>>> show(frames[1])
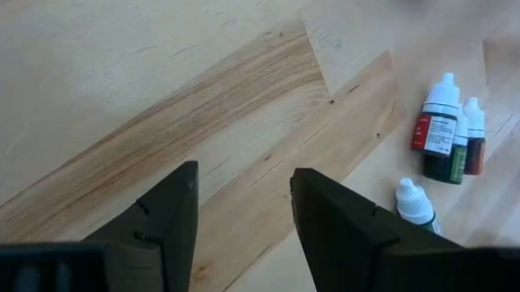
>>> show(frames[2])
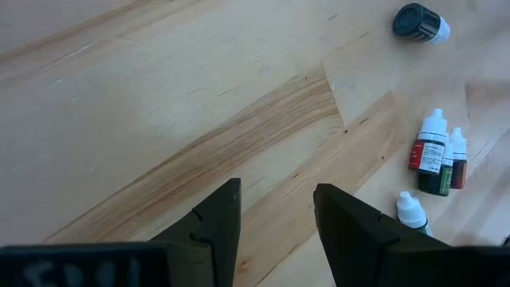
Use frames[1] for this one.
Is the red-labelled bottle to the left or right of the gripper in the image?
right

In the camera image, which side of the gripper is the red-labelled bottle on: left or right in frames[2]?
right

